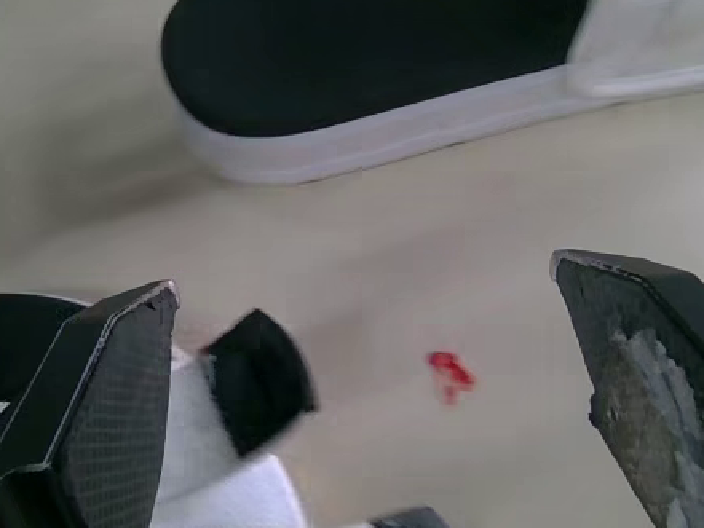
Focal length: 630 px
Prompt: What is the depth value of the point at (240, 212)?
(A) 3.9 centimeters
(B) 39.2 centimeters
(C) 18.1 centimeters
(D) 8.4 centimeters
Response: C

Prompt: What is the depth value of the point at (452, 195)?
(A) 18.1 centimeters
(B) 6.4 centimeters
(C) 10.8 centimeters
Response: A

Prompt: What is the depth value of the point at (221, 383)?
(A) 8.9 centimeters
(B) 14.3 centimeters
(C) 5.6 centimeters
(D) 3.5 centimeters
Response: B

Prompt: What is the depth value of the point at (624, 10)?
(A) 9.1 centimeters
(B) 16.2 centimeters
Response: B

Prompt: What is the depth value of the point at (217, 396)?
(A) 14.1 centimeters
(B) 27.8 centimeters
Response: A

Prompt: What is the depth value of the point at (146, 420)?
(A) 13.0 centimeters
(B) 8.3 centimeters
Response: B

